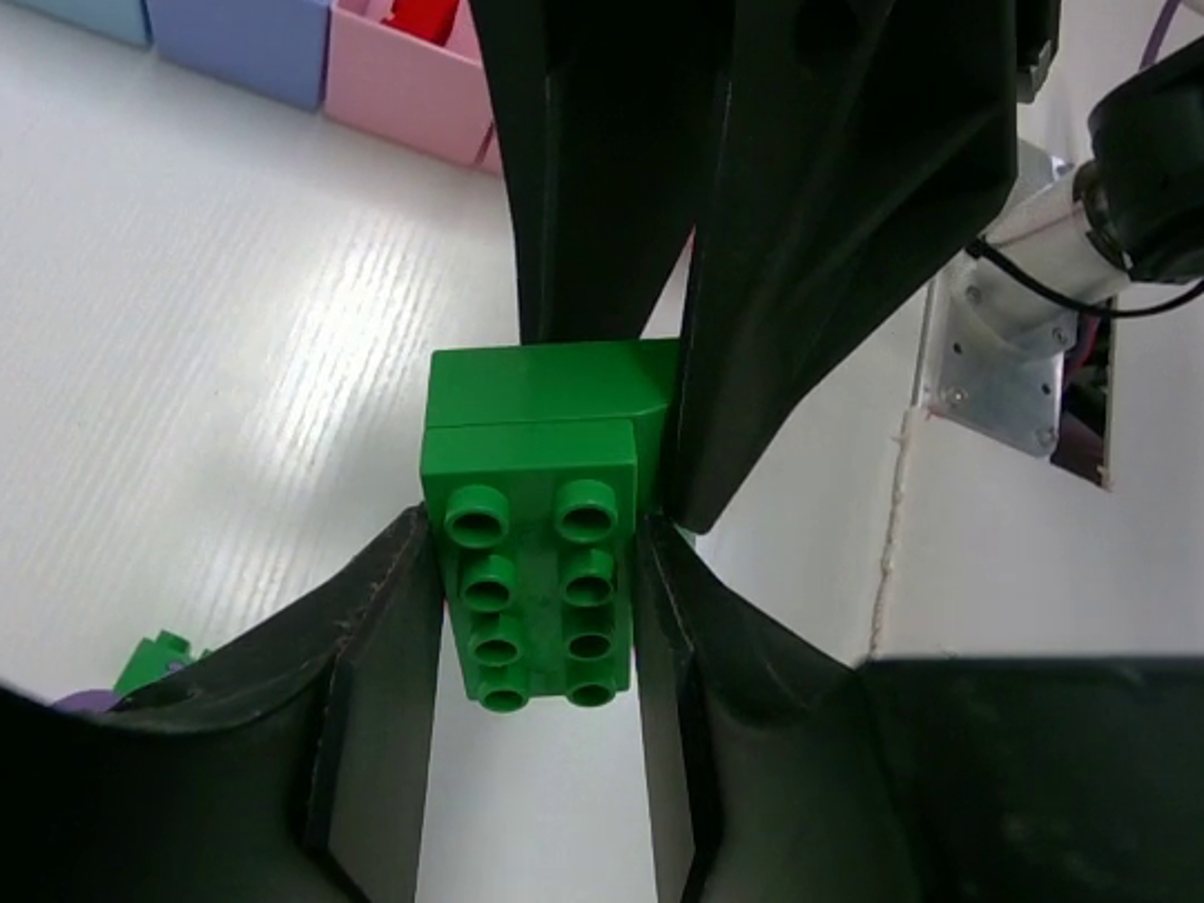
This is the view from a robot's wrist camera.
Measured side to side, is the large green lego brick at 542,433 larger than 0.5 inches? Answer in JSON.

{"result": true}

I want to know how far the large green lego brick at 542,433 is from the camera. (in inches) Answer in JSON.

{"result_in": 5.1}

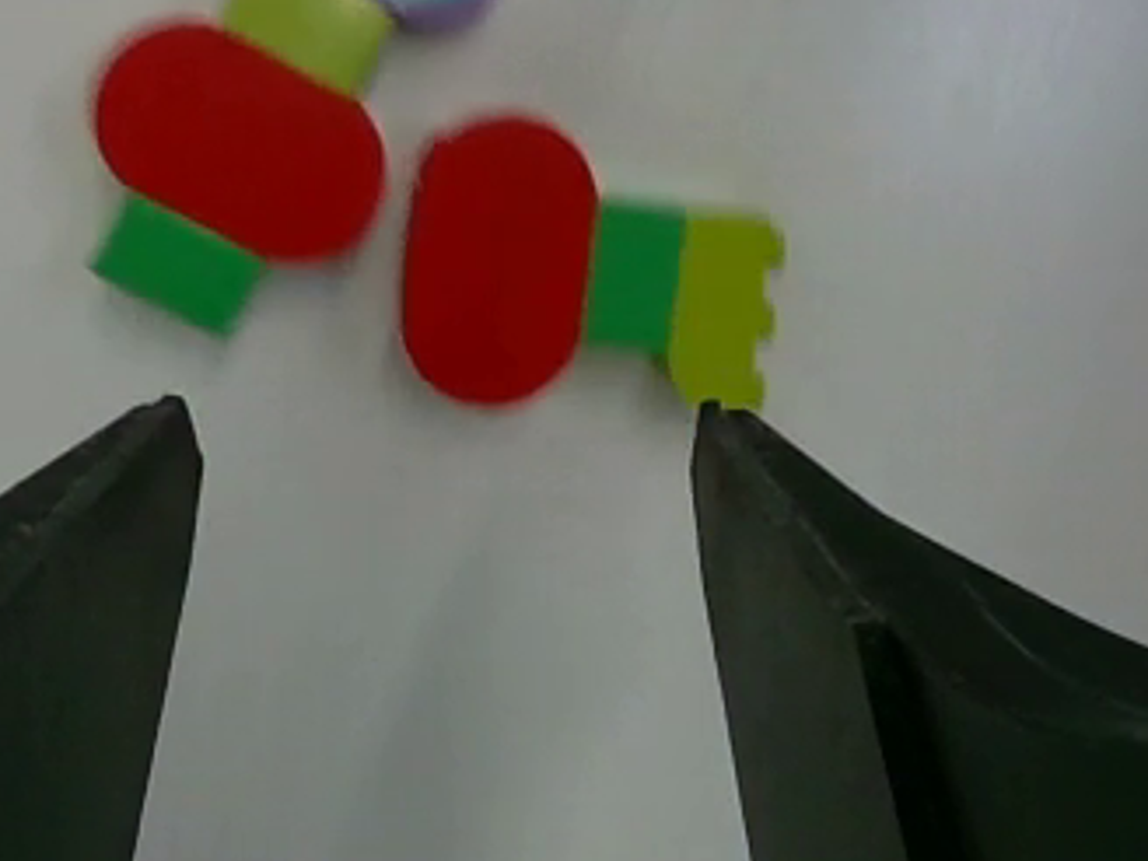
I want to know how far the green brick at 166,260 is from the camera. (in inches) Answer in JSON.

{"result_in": 11.2}

